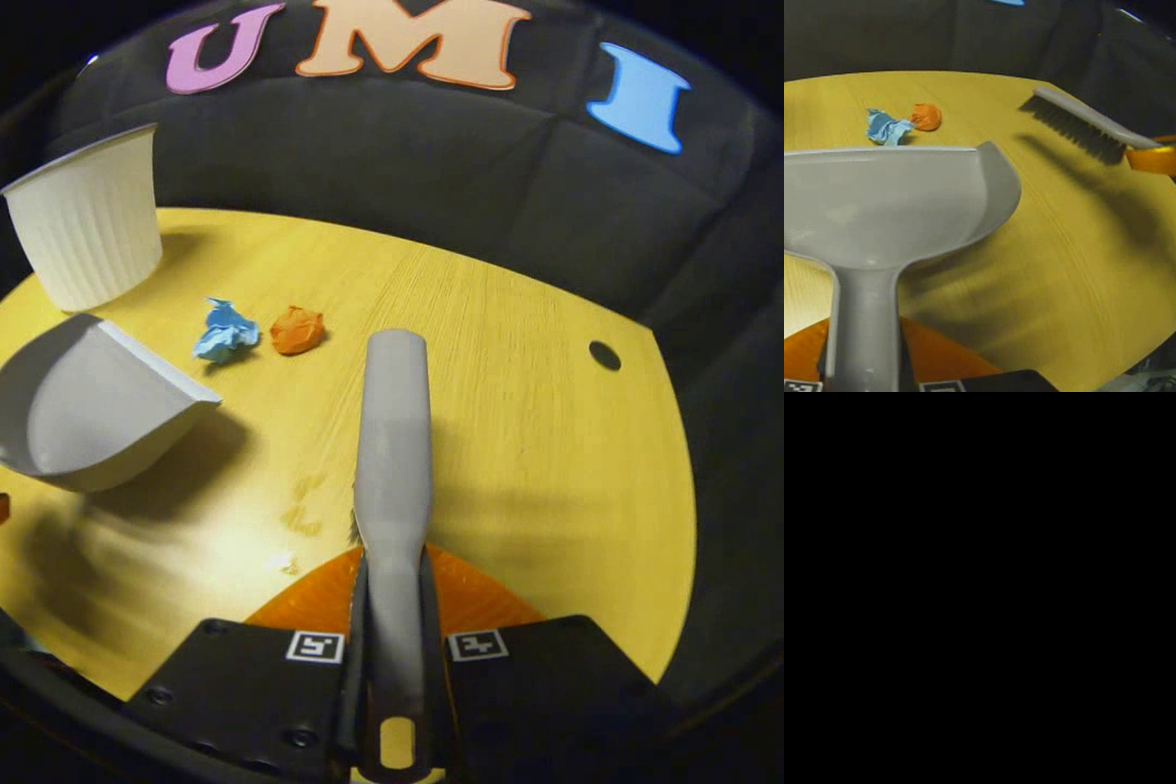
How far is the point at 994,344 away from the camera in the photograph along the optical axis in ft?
0.532

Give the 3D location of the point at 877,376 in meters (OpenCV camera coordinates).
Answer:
(-0.035, 0.085, 0.084)

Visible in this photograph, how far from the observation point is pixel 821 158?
20.3cm

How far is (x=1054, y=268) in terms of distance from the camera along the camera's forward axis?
0.736 feet

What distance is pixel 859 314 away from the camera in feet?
0.344

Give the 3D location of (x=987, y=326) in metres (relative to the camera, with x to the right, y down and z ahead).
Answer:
(0.012, 0.099, 0.170)

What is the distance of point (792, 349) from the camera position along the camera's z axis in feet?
0.237

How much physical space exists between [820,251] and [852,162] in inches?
3.72

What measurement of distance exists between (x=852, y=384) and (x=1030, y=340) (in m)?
0.133

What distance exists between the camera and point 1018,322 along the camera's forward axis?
18.0cm

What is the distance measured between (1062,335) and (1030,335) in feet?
0.101

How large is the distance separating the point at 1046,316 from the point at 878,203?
0.164m

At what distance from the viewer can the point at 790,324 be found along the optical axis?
0.124 m

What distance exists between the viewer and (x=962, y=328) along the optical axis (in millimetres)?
163

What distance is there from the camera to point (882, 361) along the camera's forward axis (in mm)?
91

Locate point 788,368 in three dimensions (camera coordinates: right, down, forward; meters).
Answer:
(-0.061, 0.070, 0.060)

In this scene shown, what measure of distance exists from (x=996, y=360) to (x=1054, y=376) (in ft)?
0.177

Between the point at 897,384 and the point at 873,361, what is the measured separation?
0.023m
